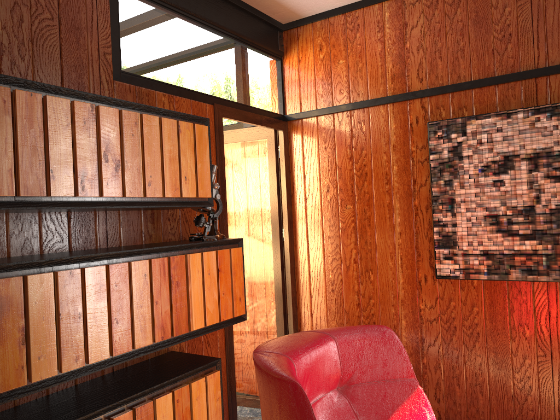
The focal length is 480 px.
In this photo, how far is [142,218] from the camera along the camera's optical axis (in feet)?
7.14

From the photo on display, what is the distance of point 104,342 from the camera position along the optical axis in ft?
5.28

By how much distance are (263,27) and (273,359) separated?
8.00 feet

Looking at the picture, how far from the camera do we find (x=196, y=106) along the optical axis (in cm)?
251

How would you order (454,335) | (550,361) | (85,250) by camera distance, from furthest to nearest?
(454,335), (550,361), (85,250)

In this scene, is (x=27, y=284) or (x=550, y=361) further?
(x=550, y=361)

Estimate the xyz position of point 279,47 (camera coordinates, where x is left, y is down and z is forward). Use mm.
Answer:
(5, -1074, 3212)

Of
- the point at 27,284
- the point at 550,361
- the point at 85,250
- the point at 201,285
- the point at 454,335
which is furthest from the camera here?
the point at 454,335

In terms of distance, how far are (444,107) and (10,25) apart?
211 centimetres

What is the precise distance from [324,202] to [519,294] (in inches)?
48.4

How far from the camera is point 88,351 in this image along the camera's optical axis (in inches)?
61.4

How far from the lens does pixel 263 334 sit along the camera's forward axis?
3.29 meters

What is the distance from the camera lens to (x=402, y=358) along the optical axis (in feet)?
4.70

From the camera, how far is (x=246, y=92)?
293 cm

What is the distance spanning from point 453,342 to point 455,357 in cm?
8

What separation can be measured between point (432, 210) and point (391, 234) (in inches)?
11.8

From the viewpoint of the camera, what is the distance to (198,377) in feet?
6.60

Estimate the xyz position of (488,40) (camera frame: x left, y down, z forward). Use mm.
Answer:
(-1101, -899, 2567)

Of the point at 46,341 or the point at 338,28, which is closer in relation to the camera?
the point at 46,341

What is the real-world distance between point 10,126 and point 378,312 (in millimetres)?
2228

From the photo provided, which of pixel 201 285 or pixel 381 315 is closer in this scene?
pixel 201 285

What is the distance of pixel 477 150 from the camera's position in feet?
8.38

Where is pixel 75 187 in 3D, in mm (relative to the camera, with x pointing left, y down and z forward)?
(658, -73, 1562)
